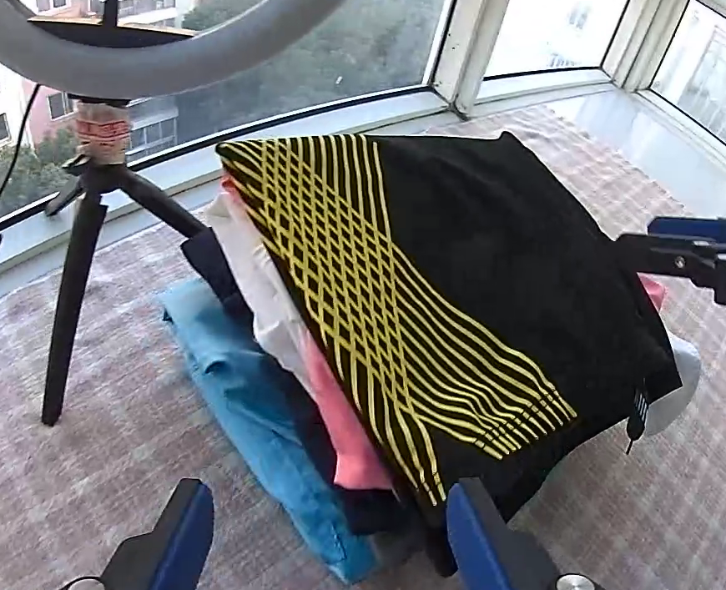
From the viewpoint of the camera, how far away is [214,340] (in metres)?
0.30

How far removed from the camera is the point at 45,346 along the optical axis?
0.35 m

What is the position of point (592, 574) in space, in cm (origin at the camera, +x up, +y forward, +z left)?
(-20.2, 31.2, -17.6)

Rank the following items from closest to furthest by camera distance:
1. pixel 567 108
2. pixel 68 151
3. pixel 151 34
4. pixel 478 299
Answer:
pixel 151 34 → pixel 478 299 → pixel 68 151 → pixel 567 108

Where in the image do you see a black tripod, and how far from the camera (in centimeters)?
(76, 274), 29.4 centimeters

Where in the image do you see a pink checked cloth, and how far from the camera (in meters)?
[6,455], 0.284 meters

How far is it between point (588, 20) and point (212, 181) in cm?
84.9

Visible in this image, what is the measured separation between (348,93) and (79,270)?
454 millimetres

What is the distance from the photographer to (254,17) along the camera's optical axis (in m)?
0.23

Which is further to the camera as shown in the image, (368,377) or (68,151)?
(68,151)

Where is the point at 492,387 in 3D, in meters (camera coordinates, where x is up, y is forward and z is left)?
(-0.046, 0.254, -0.067)

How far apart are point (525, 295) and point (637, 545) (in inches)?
9.31

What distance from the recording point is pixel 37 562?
0.799ft

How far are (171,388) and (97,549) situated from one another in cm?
13.0

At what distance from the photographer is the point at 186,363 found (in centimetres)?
33.3

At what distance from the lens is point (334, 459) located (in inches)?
9.81

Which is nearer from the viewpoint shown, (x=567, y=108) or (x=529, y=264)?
(x=529, y=264)

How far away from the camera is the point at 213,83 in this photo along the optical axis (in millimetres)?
243

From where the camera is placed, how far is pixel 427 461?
8.67 inches
